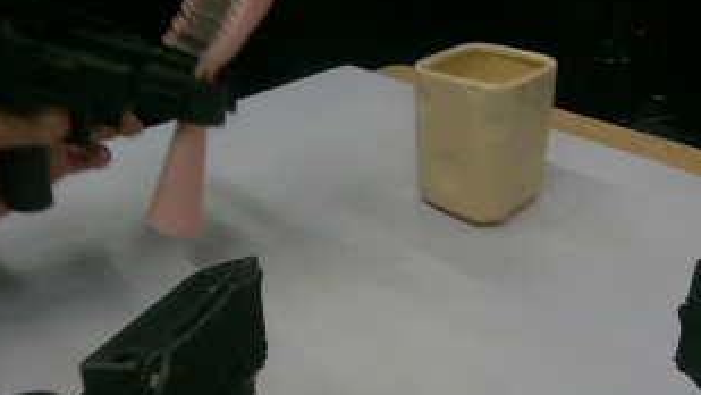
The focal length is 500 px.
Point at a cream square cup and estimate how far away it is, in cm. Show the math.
Location: (466, 182)
Edge pixels: (469, 220), (489, 44)
Size in the image = √((489 − 469)² + (220 − 44)²) = 177 px
Actual size ≈ 13.6 cm
Depth = focal length × actual size ÷ size in the image = 500 × 13.6 ÷ 177 = 38.4 cm
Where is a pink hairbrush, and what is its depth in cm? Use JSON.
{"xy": [223, 12], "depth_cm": 23.3}
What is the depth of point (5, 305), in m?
0.33
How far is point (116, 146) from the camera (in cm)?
51.1
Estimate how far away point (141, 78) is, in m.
0.24
